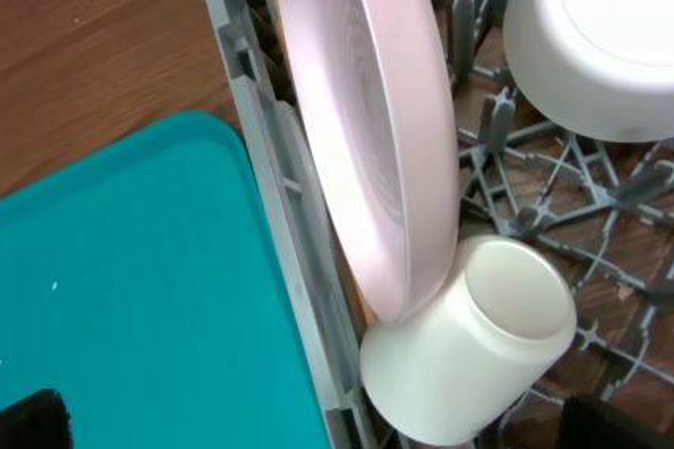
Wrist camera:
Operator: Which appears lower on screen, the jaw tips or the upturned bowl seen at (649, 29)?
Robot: The jaw tips
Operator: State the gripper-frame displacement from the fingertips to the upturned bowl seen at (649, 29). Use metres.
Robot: Right: 0.135 m; up: 0.060 m; forward: 0.149 m
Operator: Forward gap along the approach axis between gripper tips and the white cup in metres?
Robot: 0.084 m
